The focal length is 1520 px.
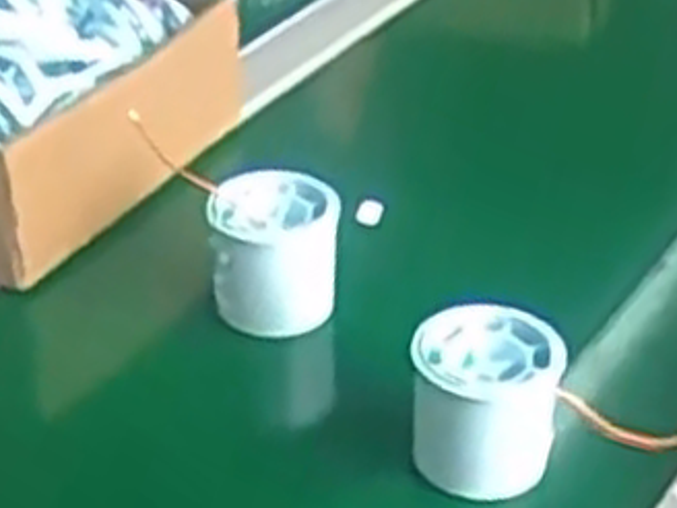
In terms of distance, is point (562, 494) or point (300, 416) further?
point (300, 416)

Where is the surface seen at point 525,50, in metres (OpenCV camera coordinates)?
(0.138, -0.151, 1.132)

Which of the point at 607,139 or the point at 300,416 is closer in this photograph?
the point at 300,416

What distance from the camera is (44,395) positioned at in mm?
659

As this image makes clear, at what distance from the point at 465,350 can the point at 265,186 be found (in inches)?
5.42

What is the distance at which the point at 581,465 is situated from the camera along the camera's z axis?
0.596 metres

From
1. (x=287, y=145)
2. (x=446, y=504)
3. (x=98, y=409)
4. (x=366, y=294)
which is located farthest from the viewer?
(x=366, y=294)

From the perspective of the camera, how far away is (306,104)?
116.0 centimetres

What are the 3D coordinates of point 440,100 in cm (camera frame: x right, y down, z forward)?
(7.8, -11.8, 116.6)

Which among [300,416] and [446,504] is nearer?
[446,504]

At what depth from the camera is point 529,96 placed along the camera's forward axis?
1159mm

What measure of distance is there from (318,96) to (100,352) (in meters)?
0.514

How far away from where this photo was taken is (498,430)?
0.555 m

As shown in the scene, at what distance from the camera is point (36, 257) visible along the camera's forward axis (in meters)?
0.657

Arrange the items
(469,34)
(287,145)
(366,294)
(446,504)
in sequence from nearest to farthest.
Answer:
1. (446,504)
2. (469,34)
3. (287,145)
4. (366,294)

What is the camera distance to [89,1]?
75.5 cm

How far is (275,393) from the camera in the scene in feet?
2.236

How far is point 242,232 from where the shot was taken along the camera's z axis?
0.634 metres

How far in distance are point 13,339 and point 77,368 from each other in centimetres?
3.1

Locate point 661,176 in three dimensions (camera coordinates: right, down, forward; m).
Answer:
(0.257, -0.062, 1.219)

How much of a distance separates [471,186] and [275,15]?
34.9cm

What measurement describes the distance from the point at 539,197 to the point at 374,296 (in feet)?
0.617

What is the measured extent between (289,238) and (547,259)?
744mm
